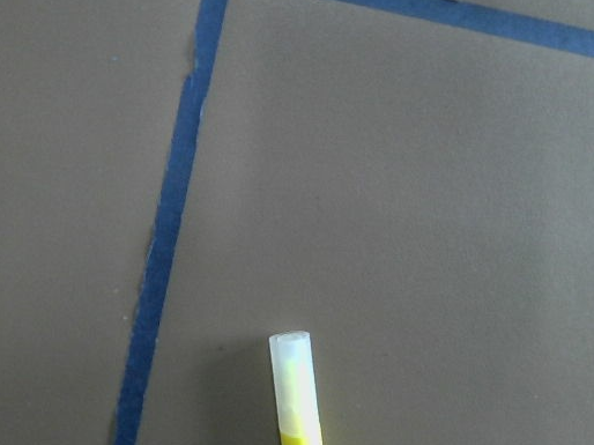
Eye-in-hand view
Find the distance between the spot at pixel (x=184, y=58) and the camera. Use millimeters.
205 millimeters
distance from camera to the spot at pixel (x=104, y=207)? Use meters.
0.204 meters
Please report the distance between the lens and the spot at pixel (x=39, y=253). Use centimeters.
20.3 centimeters
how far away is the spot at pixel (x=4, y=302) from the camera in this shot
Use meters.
0.202 meters
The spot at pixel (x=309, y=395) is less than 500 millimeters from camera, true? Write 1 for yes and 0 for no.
1
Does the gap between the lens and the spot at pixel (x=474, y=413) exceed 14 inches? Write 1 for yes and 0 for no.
0
